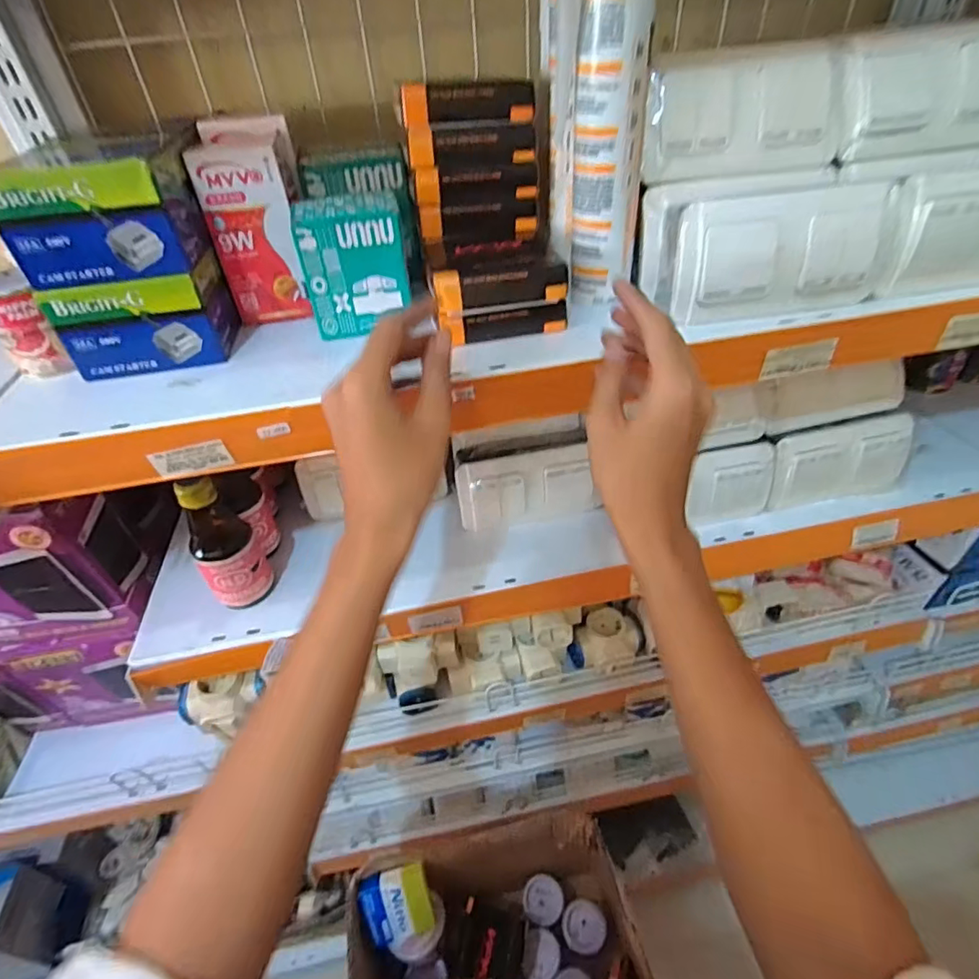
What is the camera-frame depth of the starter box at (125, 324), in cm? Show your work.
Edge pixels: (60, 343), (234, 302)
True span across the view ≈ 13.2 cm
Span in the image = sqrt((234 - 60)^2 + (343 - 302)^2) = 179 px
Focal length ≈ 540 px
Depth = focal length * true span / span in the image = 540 * 13.2 / 179 = 39.8 cm
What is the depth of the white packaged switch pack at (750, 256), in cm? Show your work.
Edge pixels: (639, 258), (889, 235)
True span across the view ≈ 18.2 cm
Span in the image = sqrt((889 - 639)^2 + (258 - 235)^2) = 251 px
Depth = focal length * true span / span in the image = 540 * 18.2 / 251 = 39.2 cm
